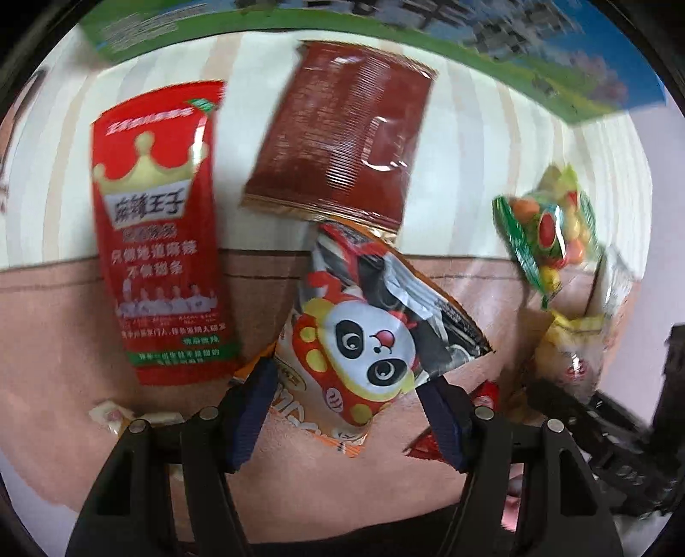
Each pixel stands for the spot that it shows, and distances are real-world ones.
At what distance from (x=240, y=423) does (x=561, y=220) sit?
18.3cm

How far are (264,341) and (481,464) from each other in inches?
3.69

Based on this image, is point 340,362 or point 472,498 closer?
point 472,498

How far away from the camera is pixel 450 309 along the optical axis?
0.079 metres

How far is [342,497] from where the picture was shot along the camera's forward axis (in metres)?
0.147

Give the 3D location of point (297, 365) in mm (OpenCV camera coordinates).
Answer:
(-17, 26, 93)

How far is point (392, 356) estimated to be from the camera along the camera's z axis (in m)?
0.081

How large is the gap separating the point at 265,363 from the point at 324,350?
26mm

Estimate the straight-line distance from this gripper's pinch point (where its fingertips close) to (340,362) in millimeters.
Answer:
47

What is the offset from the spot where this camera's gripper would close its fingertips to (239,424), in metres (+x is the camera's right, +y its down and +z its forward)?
(-0.031, 0.004, -0.064)

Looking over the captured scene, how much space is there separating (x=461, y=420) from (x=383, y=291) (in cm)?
4.7

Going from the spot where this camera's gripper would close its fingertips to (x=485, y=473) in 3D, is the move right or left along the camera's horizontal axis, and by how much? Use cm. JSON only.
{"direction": "right", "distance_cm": 3.4}

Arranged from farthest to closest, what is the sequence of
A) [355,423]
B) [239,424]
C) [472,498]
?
[355,423] → [239,424] → [472,498]

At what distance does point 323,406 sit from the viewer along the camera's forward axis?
93 mm

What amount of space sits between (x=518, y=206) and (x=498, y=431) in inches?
4.93

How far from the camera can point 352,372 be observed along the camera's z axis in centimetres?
8.5

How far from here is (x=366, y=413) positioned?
8.8 centimetres

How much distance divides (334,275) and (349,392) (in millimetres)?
40

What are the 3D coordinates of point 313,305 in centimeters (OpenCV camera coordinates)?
(-1.0, 0.4, 8.6)

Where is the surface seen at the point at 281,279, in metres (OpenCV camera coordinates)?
(-0.026, -0.006, 0.106)

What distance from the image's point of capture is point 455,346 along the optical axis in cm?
7.7

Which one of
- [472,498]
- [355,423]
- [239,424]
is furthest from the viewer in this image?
[355,423]

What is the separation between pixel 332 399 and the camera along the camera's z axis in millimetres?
90

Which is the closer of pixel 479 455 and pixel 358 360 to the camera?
pixel 479 455

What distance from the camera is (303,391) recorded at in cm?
9.6
